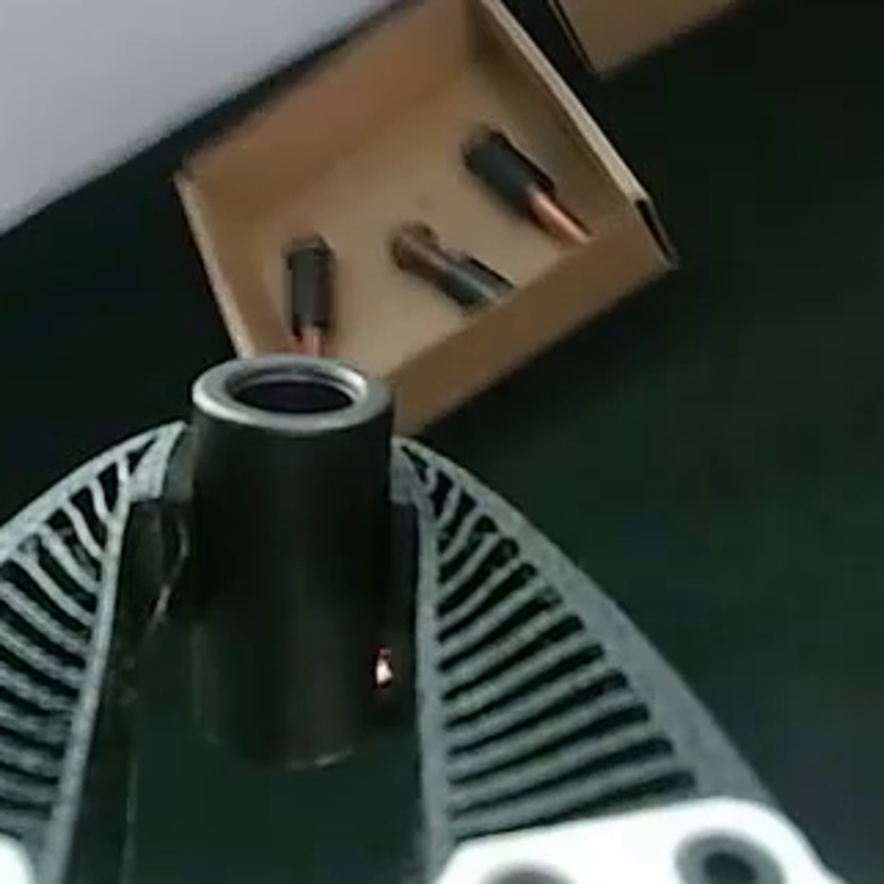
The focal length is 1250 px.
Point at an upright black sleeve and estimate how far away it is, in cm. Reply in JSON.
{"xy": [290, 554], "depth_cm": 12.1}
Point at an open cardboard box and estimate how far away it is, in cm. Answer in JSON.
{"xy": [320, 141], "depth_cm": 54.5}
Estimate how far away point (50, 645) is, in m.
0.10
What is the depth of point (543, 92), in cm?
48.5
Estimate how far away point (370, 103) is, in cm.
54.0
